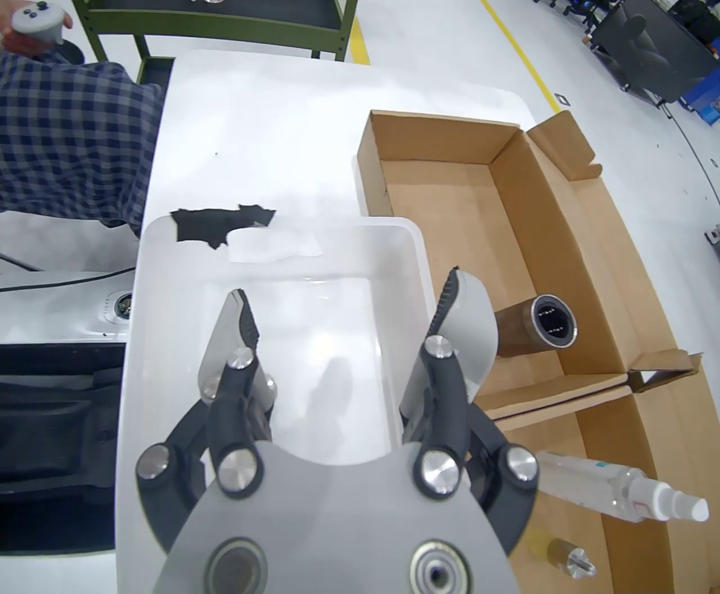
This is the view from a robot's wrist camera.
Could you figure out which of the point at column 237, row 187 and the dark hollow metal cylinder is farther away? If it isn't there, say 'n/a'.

the point at column 237, row 187

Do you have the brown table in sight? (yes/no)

no

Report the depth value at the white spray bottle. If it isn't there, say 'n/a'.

7.3 inches

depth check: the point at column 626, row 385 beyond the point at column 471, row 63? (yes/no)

no

